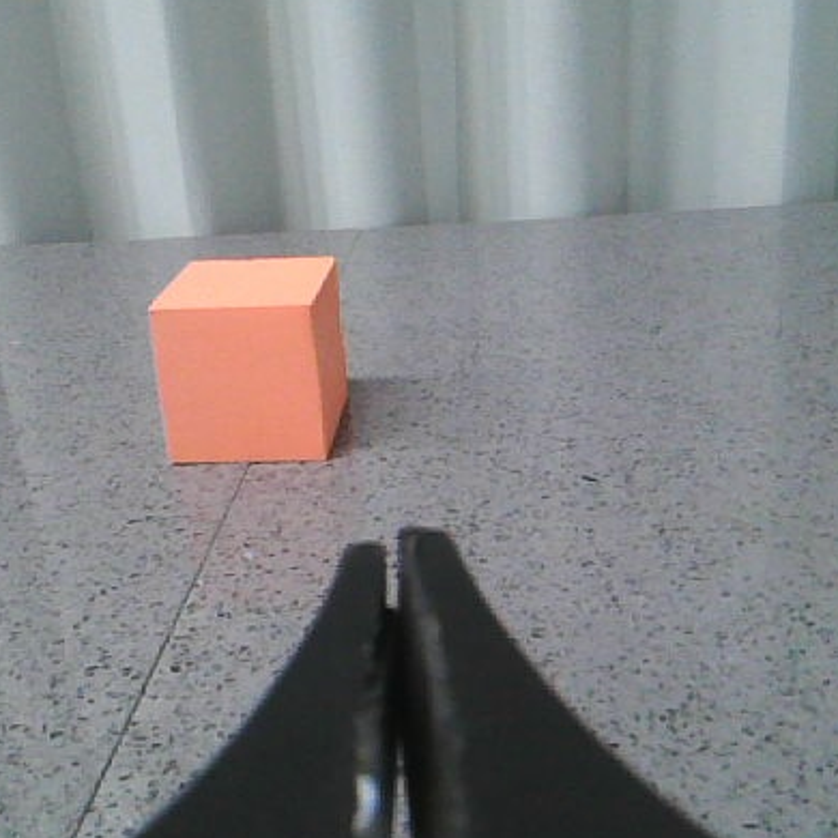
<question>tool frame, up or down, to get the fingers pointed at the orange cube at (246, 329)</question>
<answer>Down</answer>
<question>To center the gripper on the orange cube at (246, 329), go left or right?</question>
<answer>Left</answer>
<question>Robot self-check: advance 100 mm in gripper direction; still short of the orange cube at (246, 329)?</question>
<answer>Yep</answer>
